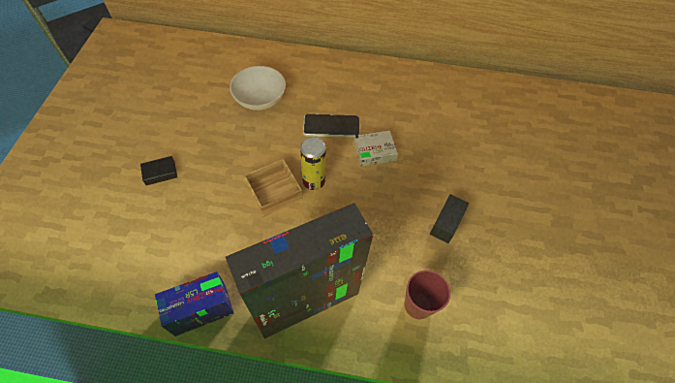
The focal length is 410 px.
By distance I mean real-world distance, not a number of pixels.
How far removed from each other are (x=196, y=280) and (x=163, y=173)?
31.3cm

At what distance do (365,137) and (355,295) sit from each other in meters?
0.387

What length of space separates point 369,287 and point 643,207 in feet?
2.199

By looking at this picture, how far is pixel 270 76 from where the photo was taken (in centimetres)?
111.1

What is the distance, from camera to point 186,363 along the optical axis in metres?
1.513

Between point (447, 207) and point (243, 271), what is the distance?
1.647 feet

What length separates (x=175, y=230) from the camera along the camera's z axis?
895 mm

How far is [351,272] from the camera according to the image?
696 mm

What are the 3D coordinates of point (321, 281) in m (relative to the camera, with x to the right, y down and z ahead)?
(-0.026, 0.145, 0.660)

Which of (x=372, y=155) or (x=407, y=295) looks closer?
(x=407, y=295)

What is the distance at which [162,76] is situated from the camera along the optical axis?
113.7 centimetres

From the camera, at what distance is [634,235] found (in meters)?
0.928

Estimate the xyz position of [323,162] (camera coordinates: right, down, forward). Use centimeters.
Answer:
(-2.9, -6.2, 88.6)

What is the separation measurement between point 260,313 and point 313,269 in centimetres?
13.0

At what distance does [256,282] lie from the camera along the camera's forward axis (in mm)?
551

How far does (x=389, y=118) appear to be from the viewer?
1083mm

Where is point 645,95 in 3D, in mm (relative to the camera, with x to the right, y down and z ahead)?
(840, -261, 1156)

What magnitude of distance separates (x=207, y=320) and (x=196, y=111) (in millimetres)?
553

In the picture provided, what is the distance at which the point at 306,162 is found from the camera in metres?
0.869
